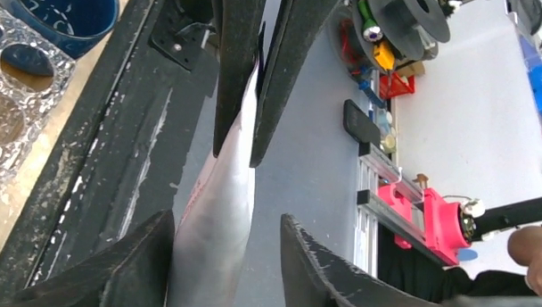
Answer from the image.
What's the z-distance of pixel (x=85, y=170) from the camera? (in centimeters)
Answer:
38 centimeters
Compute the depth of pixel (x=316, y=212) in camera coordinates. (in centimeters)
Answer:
66 centimeters
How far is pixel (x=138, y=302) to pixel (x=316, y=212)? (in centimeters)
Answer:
58 centimeters
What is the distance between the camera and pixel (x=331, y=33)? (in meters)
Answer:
0.87 meters
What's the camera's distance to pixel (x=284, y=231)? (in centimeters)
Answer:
12 centimeters
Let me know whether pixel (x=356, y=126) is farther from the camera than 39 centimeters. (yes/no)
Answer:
yes
